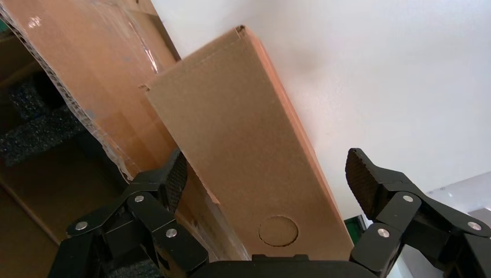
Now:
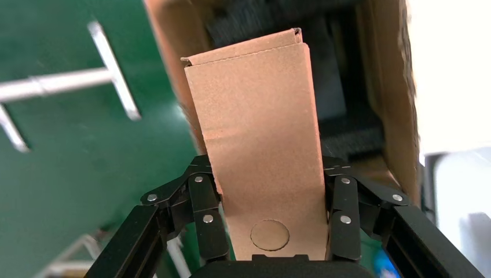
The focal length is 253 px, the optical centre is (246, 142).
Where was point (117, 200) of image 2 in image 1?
out of view
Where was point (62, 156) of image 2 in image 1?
out of view
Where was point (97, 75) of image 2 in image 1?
out of view
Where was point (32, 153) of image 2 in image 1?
out of view
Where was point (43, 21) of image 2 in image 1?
out of view
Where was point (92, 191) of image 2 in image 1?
out of view
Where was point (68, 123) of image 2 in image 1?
out of view
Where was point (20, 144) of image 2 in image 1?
out of view
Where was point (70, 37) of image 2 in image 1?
out of view
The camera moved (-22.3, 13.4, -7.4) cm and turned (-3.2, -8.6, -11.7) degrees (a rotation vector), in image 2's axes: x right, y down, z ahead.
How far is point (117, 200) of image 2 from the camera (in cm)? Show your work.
Match in image 1: out of view, so can't triangulate
Depth by eye: about 196.0 cm
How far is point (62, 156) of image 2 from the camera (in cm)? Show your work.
Match in image 1: out of view, so can't triangulate
Depth by eye: about 188.6 cm
